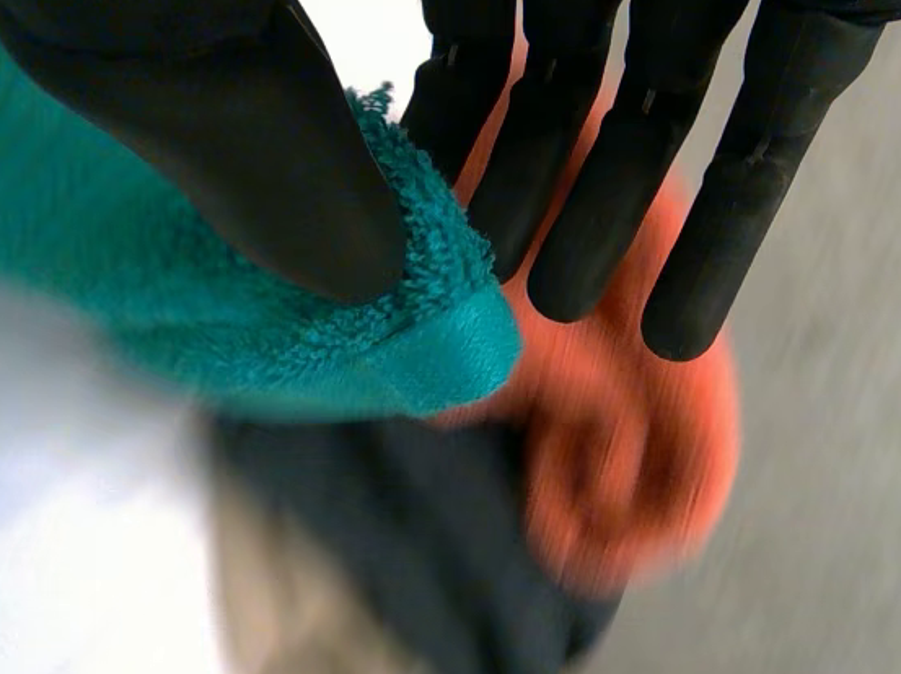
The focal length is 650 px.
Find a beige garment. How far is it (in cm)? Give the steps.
Pixel: (315, 663)
Opposite edges: (225, 659), (338, 569)
Apparent size = √((338 − 225)² + (659 − 569)²) = 144 px
Actual size ≈ 5.4 cm
Depth = focal length × actual size / apparent size = 650 × 5.4 / 144 = 24.4 cm
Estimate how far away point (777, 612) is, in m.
0.750
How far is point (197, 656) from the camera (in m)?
0.229
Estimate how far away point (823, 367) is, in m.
0.616
